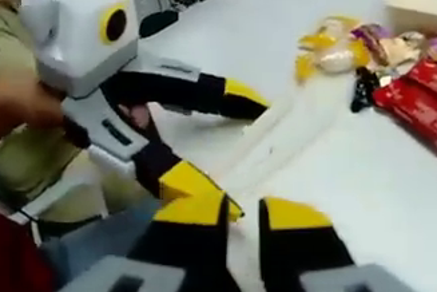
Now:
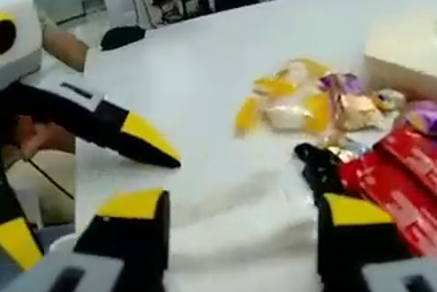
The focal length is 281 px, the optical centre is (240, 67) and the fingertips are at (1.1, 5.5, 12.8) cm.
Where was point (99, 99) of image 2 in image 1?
[198, 73]
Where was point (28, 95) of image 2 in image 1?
[135, 79]
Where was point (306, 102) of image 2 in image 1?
[348, 50]
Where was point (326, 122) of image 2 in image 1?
[369, 62]
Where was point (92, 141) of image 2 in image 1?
[195, 110]
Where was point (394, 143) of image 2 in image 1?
[418, 73]
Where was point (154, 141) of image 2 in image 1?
[252, 96]
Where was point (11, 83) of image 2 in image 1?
[118, 70]
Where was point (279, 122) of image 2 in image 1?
[331, 67]
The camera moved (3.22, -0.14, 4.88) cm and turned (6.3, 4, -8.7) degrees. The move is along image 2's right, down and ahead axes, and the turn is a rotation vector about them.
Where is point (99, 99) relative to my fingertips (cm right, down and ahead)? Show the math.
In image 1: (198, 73)
Lens distortion: too large to triangulate
Depth ≈ 18.5 cm
Right of the camera ≈ -10.3 cm
Down from the camera ≈ 2.4 cm
Offset = (right, down, depth) − fingertips = (-10.3, 2.4, 18.5) − (1.1, 5.5, 12.8) = (-11.4, -3.1, 5.7) cm
Between the fingers? no
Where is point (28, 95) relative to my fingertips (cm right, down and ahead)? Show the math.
In image 1: (135, 79)
Lens distortion: too large to triangulate
Depth ≈ 15.9 cm
Right of the camera ≈ -15.2 cm
Down from the camera ≈ 2.1 cm
Offset = (right, down, depth) − fingertips = (-15.2, 2.1, 15.9) − (1.1, 5.5, 12.8) = (-16.3, -3.4, 3.1) cm
Between the fingers? no
